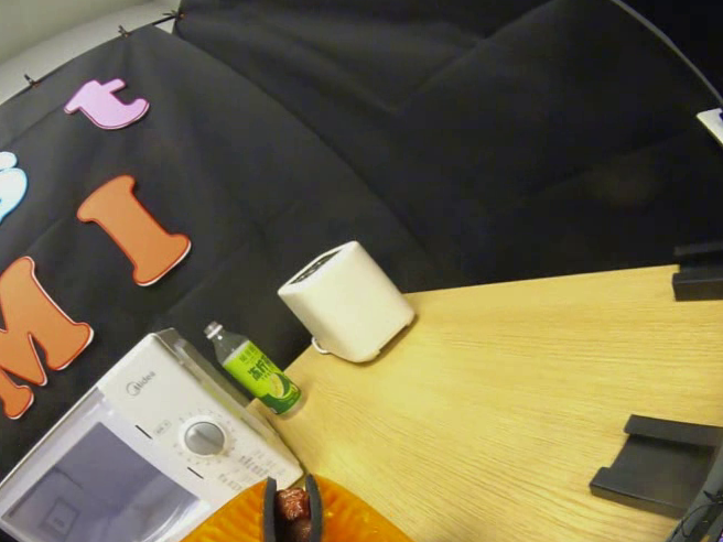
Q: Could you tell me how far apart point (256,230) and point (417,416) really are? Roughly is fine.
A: 641 millimetres
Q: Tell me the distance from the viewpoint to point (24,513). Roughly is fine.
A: 189 millimetres
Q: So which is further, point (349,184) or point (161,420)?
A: point (349,184)
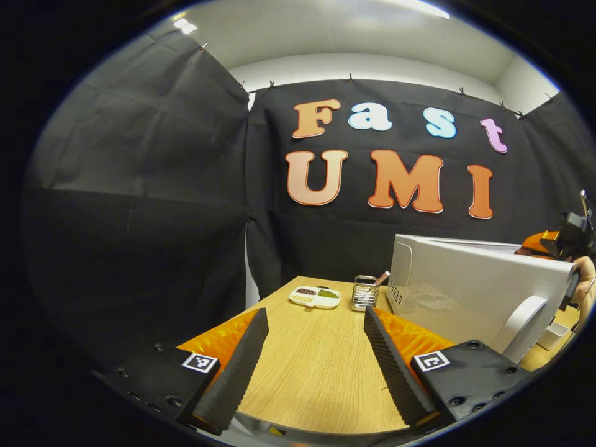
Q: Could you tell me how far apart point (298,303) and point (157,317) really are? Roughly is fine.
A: 533 millimetres
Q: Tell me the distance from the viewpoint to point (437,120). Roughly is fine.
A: 723 millimetres
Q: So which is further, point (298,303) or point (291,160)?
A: point (291,160)
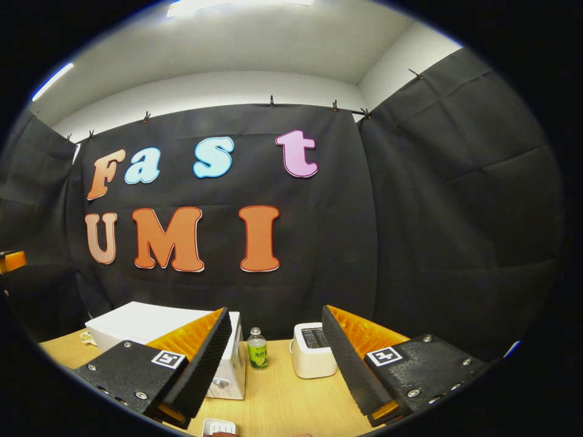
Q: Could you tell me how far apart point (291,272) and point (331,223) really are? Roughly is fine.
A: 298 millimetres
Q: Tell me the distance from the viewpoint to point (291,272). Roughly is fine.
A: 783 millimetres
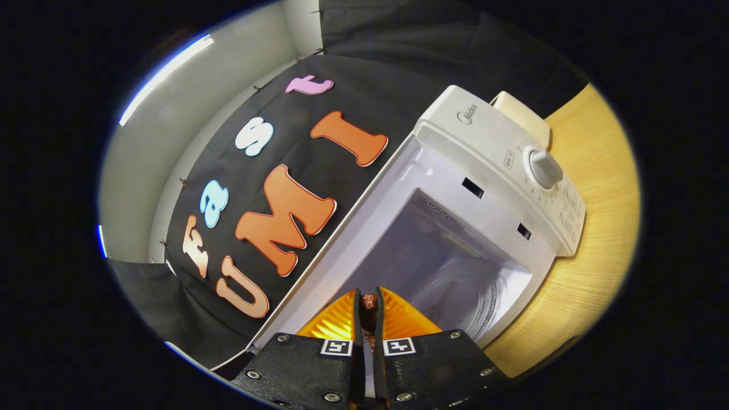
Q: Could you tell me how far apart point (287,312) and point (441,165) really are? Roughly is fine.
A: 192 millimetres
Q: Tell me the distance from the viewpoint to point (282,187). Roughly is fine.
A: 594 millimetres
